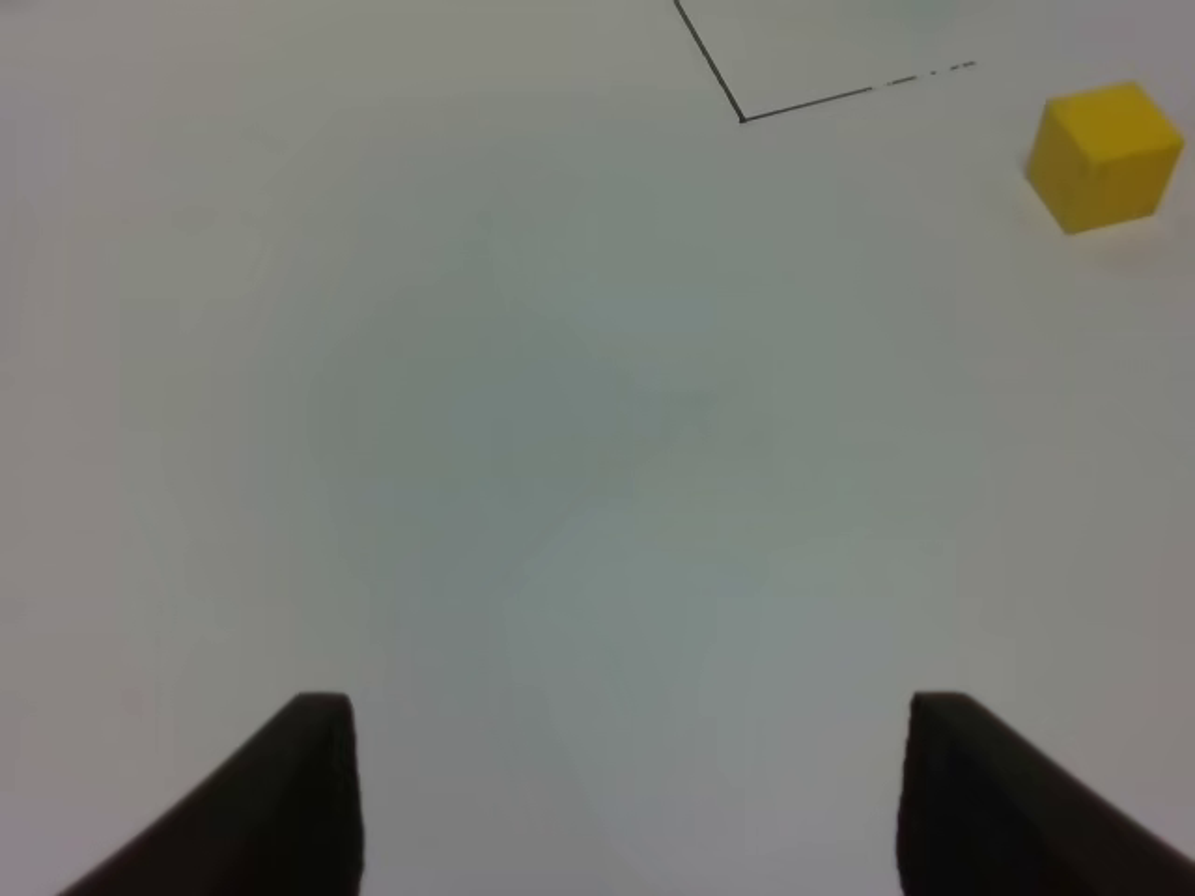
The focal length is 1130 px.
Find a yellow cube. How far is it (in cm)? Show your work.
Pixel: (1106, 150)
Edges: (1090, 93), (1120, 220)
Apparent span = sqrt((1120 - 1090)^2 + (220 - 93)^2) = 130 px
Actual span: about 5.4 cm
Distance from the camera = focal length * actual span / apparent span = 1130 * 5.4 / 130 = 46.9 cm
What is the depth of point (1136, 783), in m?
0.350
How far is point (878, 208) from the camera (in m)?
0.494
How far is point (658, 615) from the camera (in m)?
0.387
